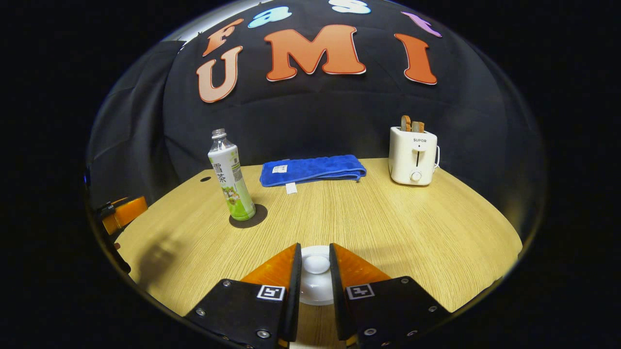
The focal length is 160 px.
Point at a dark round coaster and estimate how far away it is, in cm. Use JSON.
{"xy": [259, 216], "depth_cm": 32.0}
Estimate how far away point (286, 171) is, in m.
0.54
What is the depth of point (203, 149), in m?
0.68
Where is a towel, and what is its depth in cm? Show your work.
Position in the image: (335, 167)
Endpoints: (261, 174), (363, 166)
Span in the image = sqrt((363 - 261)**2 + (174 - 166)**2) = 102 px
Physical span ~ 36.3 cm
Depth = focal length * physical span / span in the image = 160 * 36.3 / 102 = 56.9 cm
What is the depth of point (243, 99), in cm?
54.9
